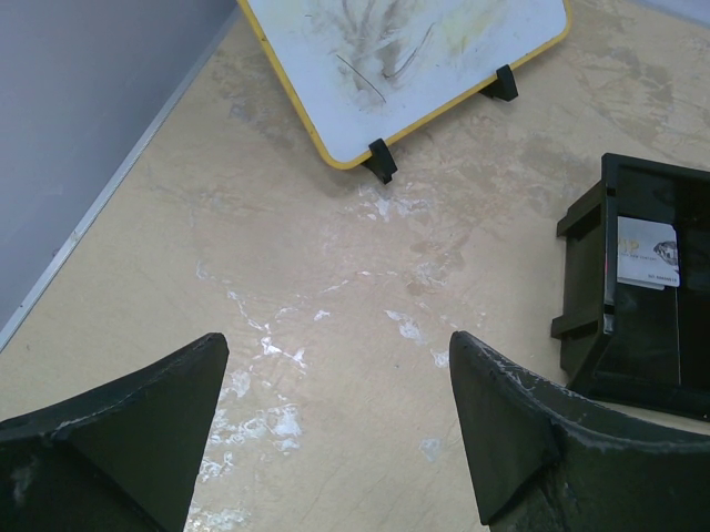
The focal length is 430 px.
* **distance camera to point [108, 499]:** 7.6 cm
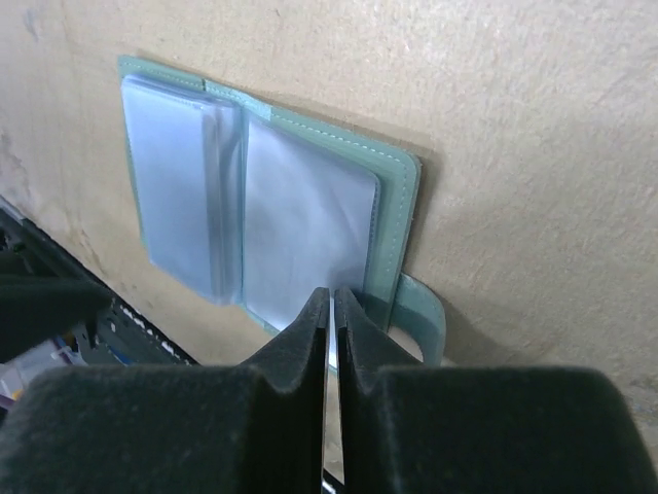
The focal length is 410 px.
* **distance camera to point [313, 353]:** 8.7 cm
